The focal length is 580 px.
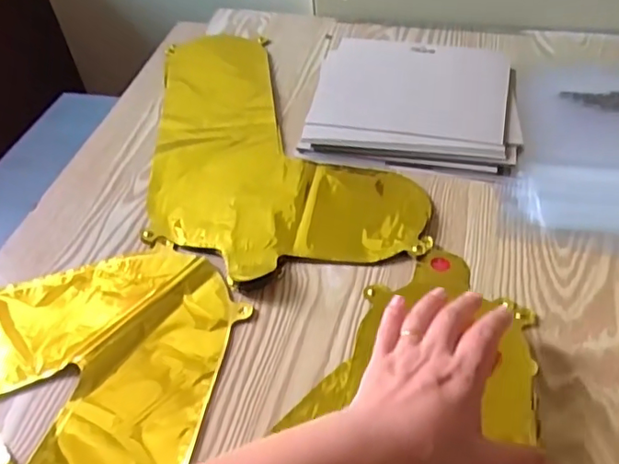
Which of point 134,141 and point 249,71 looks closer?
point 134,141

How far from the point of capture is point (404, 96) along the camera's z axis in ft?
2.037

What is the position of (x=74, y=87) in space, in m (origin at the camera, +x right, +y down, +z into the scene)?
(-0.482, -0.295, 1.184)

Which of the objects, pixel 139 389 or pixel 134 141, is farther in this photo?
pixel 134 141

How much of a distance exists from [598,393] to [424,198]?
216 mm

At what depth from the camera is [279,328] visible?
17.29 inches

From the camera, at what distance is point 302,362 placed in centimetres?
41.8

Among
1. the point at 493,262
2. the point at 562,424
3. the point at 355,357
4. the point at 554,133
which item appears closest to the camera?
the point at 562,424

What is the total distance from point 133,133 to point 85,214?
0.129 metres

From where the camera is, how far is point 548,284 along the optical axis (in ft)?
1.482

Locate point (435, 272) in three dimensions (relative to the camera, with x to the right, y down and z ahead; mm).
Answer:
(101, 32, 465)

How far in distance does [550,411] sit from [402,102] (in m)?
0.353

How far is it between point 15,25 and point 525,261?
3.277 ft

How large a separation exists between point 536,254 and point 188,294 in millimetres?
285

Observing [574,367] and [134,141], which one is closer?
[574,367]

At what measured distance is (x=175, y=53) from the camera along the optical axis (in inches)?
29.45

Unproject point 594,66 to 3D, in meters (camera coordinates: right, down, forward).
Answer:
(0.321, -0.186, 0.658)

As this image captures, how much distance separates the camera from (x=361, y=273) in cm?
47.2

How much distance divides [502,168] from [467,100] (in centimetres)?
9.8

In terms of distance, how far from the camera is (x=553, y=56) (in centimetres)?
68.1

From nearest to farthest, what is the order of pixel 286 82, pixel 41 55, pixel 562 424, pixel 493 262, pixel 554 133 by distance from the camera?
1. pixel 562 424
2. pixel 493 262
3. pixel 554 133
4. pixel 286 82
5. pixel 41 55

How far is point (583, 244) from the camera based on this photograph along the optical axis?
47.8 cm

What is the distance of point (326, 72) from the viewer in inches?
26.46
